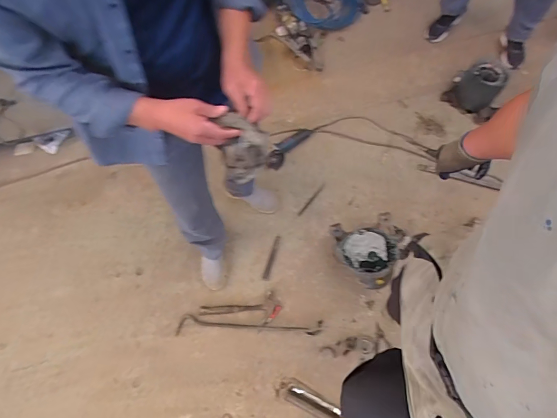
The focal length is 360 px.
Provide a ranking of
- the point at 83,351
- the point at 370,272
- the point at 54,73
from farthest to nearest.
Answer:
1. the point at 83,351
2. the point at 370,272
3. the point at 54,73

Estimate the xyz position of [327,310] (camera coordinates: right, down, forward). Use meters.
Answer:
(0.194, 0.393, 1.424)

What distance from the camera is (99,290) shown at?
153.8 cm

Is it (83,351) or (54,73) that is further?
(83,351)

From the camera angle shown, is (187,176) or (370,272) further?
(370,272)

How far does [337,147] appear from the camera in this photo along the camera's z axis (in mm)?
1618

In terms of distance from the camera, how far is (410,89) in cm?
158.6

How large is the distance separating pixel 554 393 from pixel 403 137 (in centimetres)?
144.4

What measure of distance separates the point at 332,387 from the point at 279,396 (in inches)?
7.69

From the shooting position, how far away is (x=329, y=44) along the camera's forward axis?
5.268 feet

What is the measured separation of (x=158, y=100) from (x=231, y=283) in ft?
3.17

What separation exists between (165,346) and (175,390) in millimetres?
162

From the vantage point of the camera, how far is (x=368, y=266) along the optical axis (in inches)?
53.37

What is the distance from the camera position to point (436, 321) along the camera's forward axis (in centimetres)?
50.2

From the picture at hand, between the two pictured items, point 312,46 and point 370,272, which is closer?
point 370,272

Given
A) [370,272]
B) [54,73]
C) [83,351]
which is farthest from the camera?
[83,351]

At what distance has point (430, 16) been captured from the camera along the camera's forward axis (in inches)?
62.72

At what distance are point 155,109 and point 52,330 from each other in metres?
1.29

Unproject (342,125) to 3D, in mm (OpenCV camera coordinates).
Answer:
(295, -385, 1619)

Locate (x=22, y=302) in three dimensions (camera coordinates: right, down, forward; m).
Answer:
(-1.086, 0.390, 1.549)

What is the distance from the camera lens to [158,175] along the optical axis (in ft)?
3.30

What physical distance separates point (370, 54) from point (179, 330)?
145.8cm

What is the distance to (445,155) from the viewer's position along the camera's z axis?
753 millimetres
